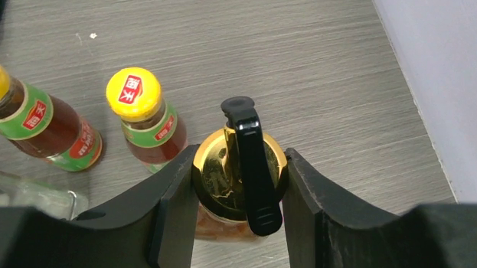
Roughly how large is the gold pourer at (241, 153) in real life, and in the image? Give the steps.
True span ~ 4.2 cm
Edge pixels: (234, 221), (248, 97)
Span in pixels = sqrt((248 - 234)**2 + (221 - 97)**2) = 125 px
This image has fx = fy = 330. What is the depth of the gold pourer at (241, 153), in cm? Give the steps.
Depth = focal length * true span / span in pixels = 330 * 4.2 / 125 = 11.1 cm
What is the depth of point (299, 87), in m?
0.426
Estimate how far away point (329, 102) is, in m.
0.424
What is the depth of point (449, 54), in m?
0.413
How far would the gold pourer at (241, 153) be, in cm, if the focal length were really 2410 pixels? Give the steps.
Depth = focal length * true span / span in pixels = 2410 * 4.2 / 125 = 81.0 cm
